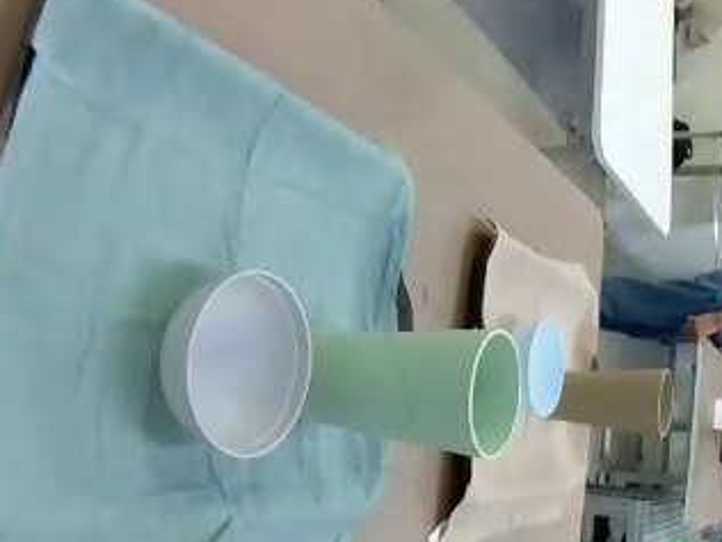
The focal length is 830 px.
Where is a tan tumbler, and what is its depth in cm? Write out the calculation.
Pixel: (613, 401)
Endpoints: (611, 427), (618, 370)
Apparent size = √((618 - 611)² + (427 - 370)²) = 57 px
Real size ≈ 7.3 cm
Depth = focal length × real size / apparent size = 830 × 7.3 / 57 = 106.3 cm
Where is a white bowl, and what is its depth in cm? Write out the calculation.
Pixel: (236, 339)
Endpoints: (235, 275), (235, 456)
Apparent size = 456 - 275 = 181 px
Real size ≈ 11.9 cm
Depth = focal length × real size / apparent size = 830 × 11.9 / 181 = 54.6 cm
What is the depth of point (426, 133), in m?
0.968
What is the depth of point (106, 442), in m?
0.479
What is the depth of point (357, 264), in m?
0.728
